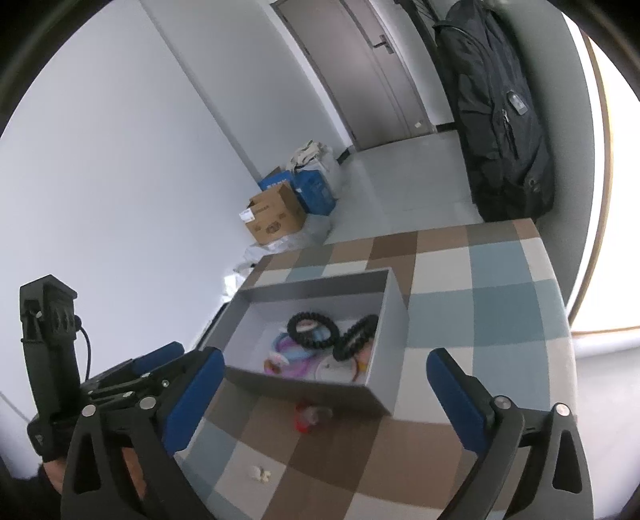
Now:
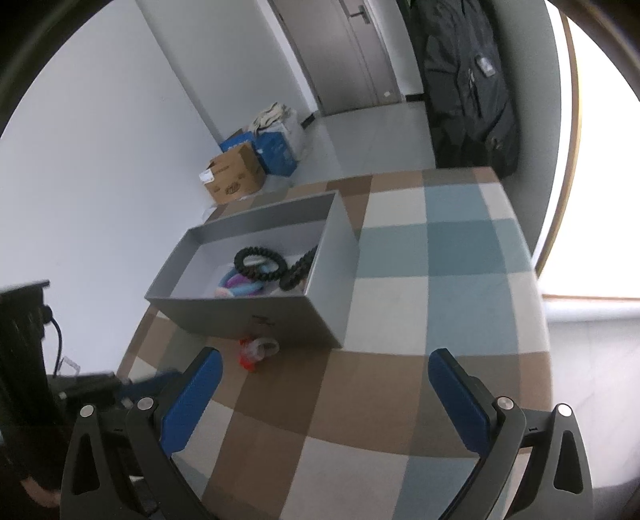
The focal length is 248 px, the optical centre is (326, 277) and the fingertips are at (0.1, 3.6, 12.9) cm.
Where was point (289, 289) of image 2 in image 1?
[343, 359]
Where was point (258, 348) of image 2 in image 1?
[313, 413]
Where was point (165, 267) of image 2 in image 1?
[216, 327]
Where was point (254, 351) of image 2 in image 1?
[309, 416]
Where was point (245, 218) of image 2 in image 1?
[298, 286]
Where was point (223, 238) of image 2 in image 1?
[275, 301]
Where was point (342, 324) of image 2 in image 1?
[393, 394]
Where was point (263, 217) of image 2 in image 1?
[316, 286]
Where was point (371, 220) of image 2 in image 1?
[419, 285]
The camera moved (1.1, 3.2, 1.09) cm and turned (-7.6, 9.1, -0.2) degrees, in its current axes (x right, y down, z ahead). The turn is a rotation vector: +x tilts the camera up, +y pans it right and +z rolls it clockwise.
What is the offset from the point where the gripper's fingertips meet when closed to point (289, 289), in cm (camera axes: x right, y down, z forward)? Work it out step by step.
Same point in image 1: (343, 359)
Lens distortion: too large to triangulate
Depth by eye ≈ 19.8 cm
Right of the camera = (x - centre x) × depth / focal length = (289 - 326) × 19.8 / 248 = -3.0 cm
Down from the camera = (y - centre y) × depth / focal length = (289 - 277) × 19.8 / 248 = 1.0 cm
Offset = (right, down, depth) - fingertips = (-3.0, 1.0, 19.8) - (0.1, 3.6, 12.9) = (-3.1, -2.6, 6.9) cm
Between the fingers? no
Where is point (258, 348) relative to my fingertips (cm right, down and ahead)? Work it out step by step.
Same point in image 1: (313, 413)
Lens distortion: too large to triangulate
Depth by eye ≈ 17.1 cm
Right of the camera ≈ -5.0 cm
Down from the camera ≈ 5.1 cm
Offset = (right, down, depth) - fingertips = (-5.0, 5.1, 17.1) - (0.1, 3.6, 12.9) = (-5.1, 1.5, 4.2) cm
Between the fingers? no
